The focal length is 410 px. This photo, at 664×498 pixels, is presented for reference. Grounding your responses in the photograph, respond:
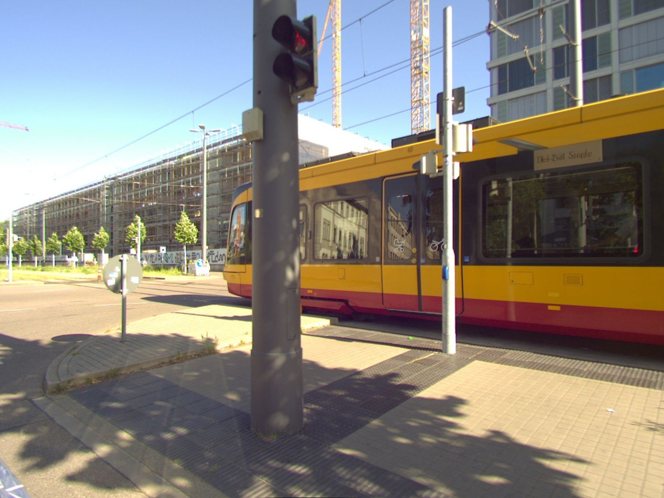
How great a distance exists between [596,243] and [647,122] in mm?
1514

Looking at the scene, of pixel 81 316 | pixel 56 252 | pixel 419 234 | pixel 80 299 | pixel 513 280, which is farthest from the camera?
pixel 56 252

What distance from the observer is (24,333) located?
25.4 ft

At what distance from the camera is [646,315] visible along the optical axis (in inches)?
203

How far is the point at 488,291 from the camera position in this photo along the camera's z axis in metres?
6.40

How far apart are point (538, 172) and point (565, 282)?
1.52 m

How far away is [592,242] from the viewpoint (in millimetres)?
5577

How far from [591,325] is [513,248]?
137cm

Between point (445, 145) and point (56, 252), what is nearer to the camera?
point (445, 145)

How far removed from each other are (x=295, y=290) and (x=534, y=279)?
4.91m

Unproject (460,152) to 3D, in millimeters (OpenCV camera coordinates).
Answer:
(1750, -1288, 5798)

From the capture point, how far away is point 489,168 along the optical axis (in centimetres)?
646

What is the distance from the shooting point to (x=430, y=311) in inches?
277

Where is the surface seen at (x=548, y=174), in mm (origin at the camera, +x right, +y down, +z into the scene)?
(2999, -1007, 5934)

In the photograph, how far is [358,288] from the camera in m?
8.07

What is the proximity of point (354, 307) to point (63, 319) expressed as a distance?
282 inches

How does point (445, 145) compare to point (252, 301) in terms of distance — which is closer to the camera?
point (445, 145)

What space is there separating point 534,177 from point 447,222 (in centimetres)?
154

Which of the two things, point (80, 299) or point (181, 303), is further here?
point (80, 299)

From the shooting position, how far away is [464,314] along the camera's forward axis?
20.1ft

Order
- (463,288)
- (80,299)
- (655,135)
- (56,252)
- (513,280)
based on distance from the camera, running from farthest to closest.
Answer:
(56,252) → (80,299) → (463,288) → (513,280) → (655,135)

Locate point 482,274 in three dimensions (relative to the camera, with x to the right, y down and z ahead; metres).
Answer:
(2.26, 0.38, 6.41)

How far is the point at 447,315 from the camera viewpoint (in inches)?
267
